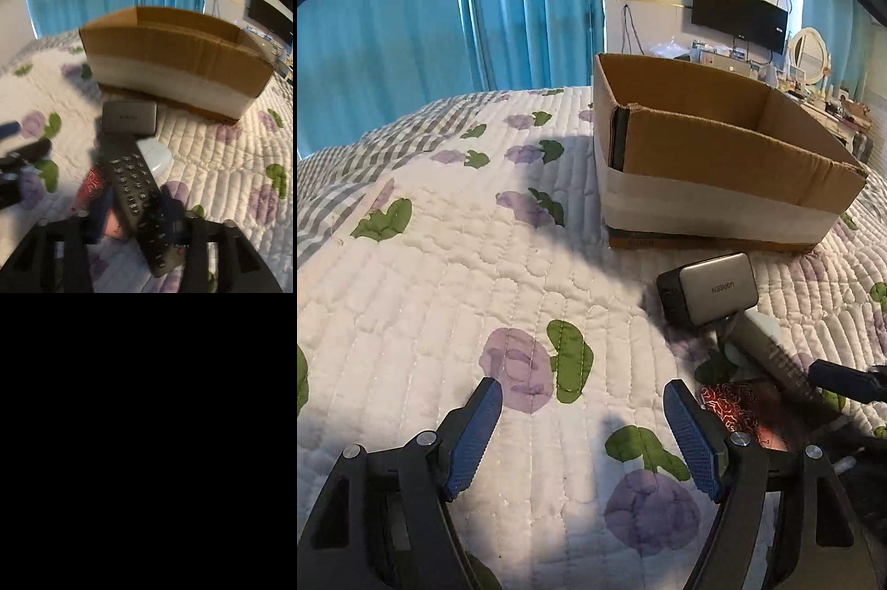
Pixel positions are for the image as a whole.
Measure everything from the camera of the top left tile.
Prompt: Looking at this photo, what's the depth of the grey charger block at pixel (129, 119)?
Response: around 15.2 centimetres

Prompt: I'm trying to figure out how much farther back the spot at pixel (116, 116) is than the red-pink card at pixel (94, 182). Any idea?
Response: around 2.1 centimetres

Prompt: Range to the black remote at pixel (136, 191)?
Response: around 11.9 centimetres

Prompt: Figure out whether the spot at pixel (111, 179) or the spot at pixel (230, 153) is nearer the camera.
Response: the spot at pixel (111, 179)

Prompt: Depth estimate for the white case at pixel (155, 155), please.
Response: around 15.3 centimetres

